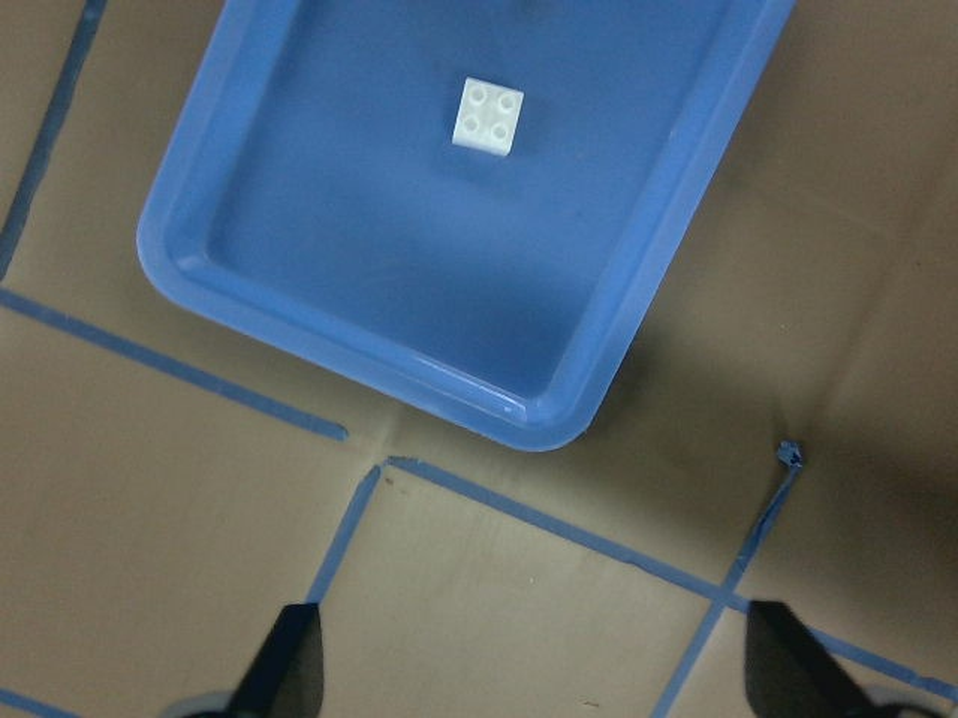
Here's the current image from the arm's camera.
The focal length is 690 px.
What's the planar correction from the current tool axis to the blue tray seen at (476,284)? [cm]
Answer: 2 centimeters to the left and 8 centimeters up.
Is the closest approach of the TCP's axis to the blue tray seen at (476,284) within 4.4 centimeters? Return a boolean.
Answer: False
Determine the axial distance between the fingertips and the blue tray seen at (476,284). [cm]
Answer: 27 centimeters.
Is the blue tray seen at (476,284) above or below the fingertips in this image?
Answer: Above.
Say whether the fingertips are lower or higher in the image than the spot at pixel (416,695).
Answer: Higher.
